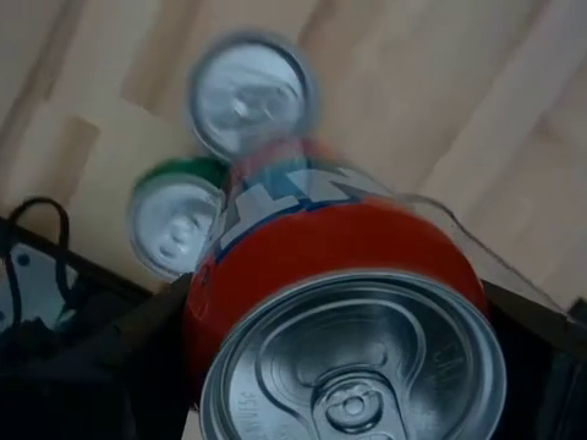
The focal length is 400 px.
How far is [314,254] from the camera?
0.069 m

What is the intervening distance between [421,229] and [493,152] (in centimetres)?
28.0

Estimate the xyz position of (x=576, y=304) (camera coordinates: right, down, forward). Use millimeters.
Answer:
(255, 77, 362)

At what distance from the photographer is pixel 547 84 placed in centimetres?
30.6

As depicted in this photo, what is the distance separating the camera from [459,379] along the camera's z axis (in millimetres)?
73

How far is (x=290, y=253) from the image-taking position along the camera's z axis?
71 millimetres

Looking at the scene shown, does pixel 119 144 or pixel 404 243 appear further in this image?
pixel 119 144

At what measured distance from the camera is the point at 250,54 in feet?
0.565

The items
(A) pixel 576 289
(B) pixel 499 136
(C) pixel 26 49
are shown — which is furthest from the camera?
(A) pixel 576 289

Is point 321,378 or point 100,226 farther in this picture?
point 100,226

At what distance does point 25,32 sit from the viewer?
0.268 m

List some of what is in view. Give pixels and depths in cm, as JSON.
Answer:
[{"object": "red cylindrical metal soda can", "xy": [339, 304], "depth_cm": 6.8}]

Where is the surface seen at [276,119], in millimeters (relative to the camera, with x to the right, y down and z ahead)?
(-8, -45, 179)

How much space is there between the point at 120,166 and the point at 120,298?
0.328 feet

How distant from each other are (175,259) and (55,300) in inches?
6.59

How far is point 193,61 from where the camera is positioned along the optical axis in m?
0.282

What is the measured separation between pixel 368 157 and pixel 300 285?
25.8 cm

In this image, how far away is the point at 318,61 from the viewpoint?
28.8cm
